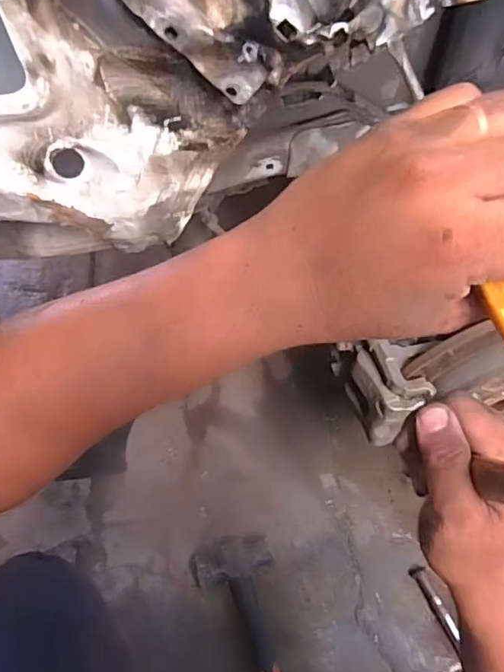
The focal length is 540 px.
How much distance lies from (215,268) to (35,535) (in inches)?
32.80

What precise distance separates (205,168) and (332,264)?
0.221 metres

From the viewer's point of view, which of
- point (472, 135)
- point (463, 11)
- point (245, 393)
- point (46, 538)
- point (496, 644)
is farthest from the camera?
point (245, 393)

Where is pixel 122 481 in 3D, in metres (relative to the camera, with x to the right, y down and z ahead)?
(-0.230, 0.259, 0.963)

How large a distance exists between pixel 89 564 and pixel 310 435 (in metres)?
0.439

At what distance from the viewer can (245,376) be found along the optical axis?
1.076m

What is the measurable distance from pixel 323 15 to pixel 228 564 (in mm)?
770

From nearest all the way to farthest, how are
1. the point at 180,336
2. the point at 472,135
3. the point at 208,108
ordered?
the point at 472,135
the point at 180,336
the point at 208,108

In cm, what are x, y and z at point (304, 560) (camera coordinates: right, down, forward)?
(8.7, 37.6, 90.0)

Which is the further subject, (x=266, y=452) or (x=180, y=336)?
(x=266, y=452)

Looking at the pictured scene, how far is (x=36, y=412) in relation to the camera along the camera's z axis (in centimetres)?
25.1

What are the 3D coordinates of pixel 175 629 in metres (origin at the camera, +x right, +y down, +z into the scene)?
(-0.121, 0.465, 0.854)

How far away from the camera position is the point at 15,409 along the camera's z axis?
250mm

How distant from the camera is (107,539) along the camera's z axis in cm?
90.8

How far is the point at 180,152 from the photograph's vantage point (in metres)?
0.394

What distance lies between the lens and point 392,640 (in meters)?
0.844

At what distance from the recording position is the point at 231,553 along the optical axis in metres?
0.859

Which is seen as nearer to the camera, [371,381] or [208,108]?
[208,108]

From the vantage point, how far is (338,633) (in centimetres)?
84.8

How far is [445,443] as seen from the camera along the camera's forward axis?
1.011ft

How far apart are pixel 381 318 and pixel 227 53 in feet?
0.738

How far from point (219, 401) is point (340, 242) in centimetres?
86.0
